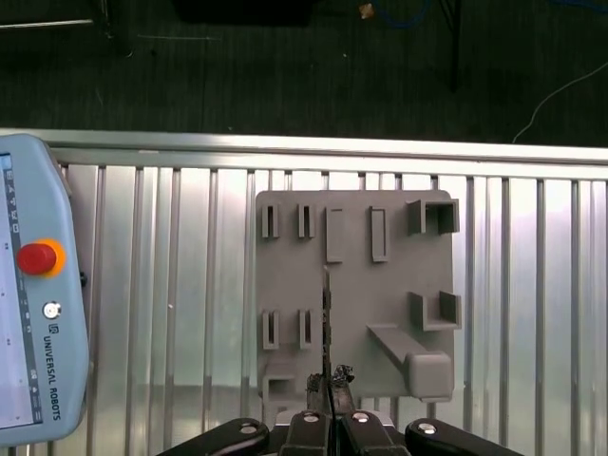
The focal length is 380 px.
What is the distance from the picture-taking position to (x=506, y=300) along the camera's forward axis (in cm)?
40.5

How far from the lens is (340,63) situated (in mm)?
1219

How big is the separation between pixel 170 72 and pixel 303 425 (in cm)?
129.8

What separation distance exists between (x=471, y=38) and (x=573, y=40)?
358mm

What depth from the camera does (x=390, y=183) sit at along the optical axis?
1.329 feet

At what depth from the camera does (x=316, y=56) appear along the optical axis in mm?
1217

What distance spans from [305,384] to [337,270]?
0.122 m

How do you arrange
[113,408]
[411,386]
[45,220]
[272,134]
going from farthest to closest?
[272,134] > [113,408] > [45,220] > [411,386]

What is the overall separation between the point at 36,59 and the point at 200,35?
0.531m

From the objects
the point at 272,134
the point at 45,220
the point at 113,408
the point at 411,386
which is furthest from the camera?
the point at 272,134

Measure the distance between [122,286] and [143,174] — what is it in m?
0.120

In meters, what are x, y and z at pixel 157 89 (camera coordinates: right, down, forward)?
(-0.465, -0.458, 1.196)

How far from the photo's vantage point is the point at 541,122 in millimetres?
1249

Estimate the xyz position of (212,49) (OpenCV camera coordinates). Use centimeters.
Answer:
(-29.0, -58.9, 120.2)

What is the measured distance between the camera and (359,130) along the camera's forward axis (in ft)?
3.976

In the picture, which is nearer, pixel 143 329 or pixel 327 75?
pixel 143 329

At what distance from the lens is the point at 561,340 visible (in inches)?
15.92

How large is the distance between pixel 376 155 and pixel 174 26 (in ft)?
3.596

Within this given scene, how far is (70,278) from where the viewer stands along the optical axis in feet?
1.158

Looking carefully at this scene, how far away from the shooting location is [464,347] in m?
0.402

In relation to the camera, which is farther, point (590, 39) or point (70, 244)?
point (590, 39)

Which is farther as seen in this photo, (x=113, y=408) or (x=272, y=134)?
(x=272, y=134)

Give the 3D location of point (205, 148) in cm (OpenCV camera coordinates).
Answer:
(-10.4, -9.0, 40.3)
